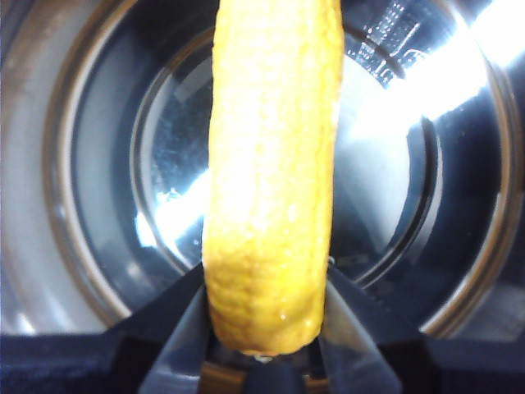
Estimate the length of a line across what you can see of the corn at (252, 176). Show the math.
Real span ≈ 3.6 cm
Opposite edges: (209, 174), (332, 181)
Apparent span = √((332 - 209)² + (181 - 174)²) = 123 px
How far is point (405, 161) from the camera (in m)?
0.181
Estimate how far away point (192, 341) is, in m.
0.099
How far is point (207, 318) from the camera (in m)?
0.111
